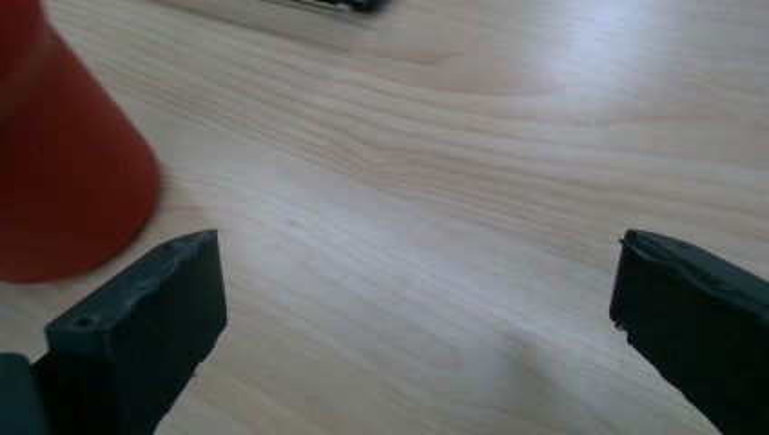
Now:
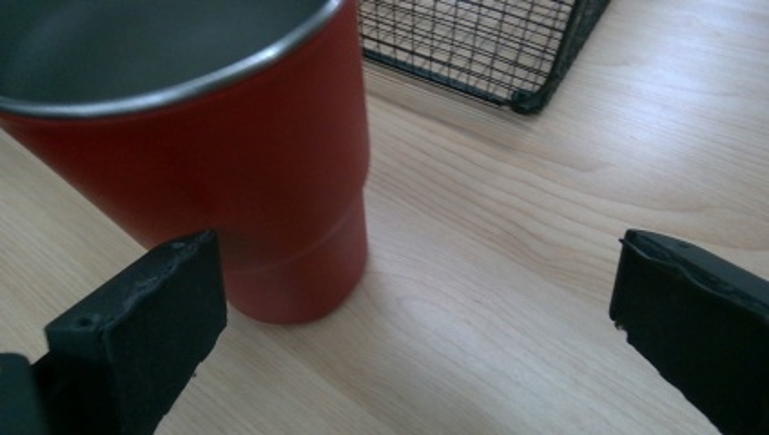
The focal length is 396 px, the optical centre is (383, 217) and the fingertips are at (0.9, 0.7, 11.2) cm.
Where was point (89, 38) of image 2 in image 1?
out of view
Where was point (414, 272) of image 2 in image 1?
[220, 201]
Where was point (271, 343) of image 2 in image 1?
[36, 308]
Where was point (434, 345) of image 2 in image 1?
[235, 280]
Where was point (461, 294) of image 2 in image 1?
[273, 218]
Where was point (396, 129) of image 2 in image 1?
[216, 47]
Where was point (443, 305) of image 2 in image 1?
[250, 233]
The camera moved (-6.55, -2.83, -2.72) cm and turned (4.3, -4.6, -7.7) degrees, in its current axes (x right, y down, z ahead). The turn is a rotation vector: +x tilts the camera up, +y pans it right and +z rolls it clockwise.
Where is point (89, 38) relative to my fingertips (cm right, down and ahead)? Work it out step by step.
Match in image 1: out of view, so can't triangulate
Estimated depth ≈ 11.0 cm
Right of the camera = (x − centre x) × depth ÷ focal length = (89 − 383) × 11.0 ÷ 396 = -8.2 cm
Down from the camera = (y − centre y) × depth ÷ focal length = (38 − 217) × 11.0 ÷ 396 = -5.0 cm
Offset = (right, down, depth) − fingertips = (-8.2, -5.0, 11.0) − (0.9, 0.7, 11.2) = (-9.1, -5.7, -0.2) cm
Between the fingers? no
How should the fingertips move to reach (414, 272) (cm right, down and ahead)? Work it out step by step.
Match in image 1: (220, 201)
Lens distortion: small
Corrected for the turn = (220, 201) rotated by (-4.3, 4.6, 7.7) degrees = (258, 212)
Shift in x = 258 − 414 = -156 px
Pixels from centre = 258 − 383 = -125 px
Depth = (focal length × move right − pixels from centre × move ahead) ÷ shift = (396 × (-6.55) − (-125) × (-2.72)) ÷ (-156) = (-2593.8 − 340) ÷ (-156) = -2933.8 ÷ (-156) = 18.8 cm
Right of the camera = (x − centre x) × depth ÷ focal length = (414 − 383) × 18.8 ÷ 396 = 1.5 cm
Down from the camera = (y − centre y) × depth ÷ focal length = (272 − 217) × 18.8 ÷ 396 = 2.6 cm
Offset = (right, down, depth) − fingertips = (1.5, 2.6, 18.8) − (0.9, 0.7, 11.2) = (0.6, 1.9, 7.6) cm
Between the fingers? no
